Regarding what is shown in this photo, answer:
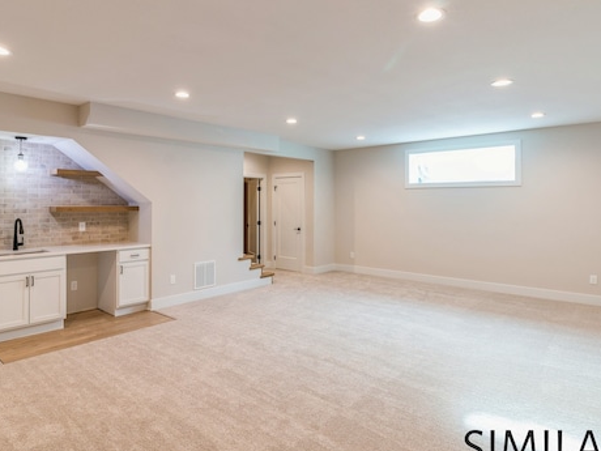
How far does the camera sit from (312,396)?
9.66ft

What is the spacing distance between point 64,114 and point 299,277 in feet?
15.9

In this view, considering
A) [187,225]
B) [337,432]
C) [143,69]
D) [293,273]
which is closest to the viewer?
[337,432]

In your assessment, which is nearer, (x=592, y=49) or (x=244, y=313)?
(x=592, y=49)

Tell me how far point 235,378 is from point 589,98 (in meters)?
4.57

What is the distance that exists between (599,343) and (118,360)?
4.79 meters

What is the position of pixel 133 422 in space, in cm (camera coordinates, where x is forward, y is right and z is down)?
(256, -110, 130)

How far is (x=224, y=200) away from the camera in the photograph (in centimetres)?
608

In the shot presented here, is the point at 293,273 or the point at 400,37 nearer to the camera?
the point at 400,37

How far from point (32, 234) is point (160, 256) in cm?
155

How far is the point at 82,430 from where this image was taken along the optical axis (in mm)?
2466

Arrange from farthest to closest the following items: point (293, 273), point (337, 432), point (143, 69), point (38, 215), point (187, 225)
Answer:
point (293, 273)
point (187, 225)
point (38, 215)
point (143, 69)
point (337, 432)

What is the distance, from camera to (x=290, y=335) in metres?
4.25

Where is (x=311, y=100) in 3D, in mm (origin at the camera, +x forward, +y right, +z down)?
(4125, 113, -1373)

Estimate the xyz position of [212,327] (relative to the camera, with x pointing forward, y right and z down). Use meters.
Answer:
(4.47, -1.03, 1.17)

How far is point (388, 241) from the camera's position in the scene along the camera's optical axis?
7540 millimetres

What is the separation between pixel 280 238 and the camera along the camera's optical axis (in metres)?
8.48

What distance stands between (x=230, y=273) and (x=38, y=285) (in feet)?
8.93

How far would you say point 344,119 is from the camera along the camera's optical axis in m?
5.12

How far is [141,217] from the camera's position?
531 centimetres

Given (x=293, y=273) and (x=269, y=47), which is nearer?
(x=269, y=47)

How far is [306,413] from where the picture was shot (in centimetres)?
271

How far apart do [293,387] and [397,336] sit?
5.29 ft
